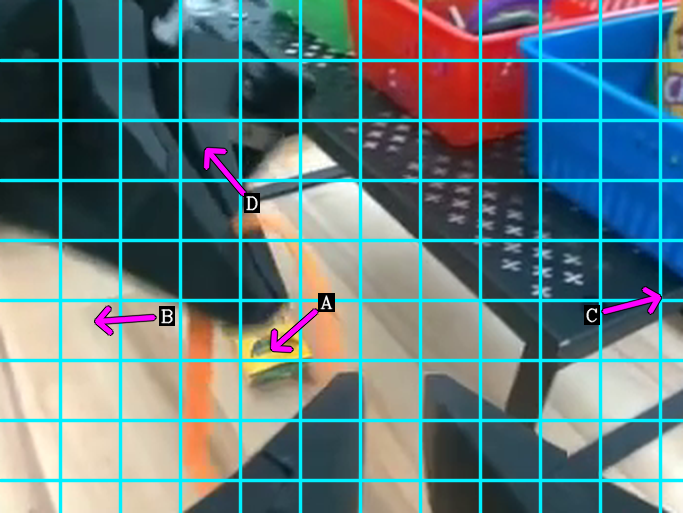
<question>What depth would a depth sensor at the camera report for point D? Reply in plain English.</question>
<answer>It's roughly 0.155m from the lens.</answer>
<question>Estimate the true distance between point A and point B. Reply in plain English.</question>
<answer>Best guess: 0.117m.</answer>
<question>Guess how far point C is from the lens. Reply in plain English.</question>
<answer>The depth is 0.223m.</answer>
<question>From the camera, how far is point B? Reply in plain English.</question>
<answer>I'd estimate 0.389m.</answer>
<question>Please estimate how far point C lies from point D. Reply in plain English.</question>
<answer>About 0.165m, straight-line.</answer>
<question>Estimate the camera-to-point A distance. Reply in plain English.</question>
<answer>About 0.359m.</answer>
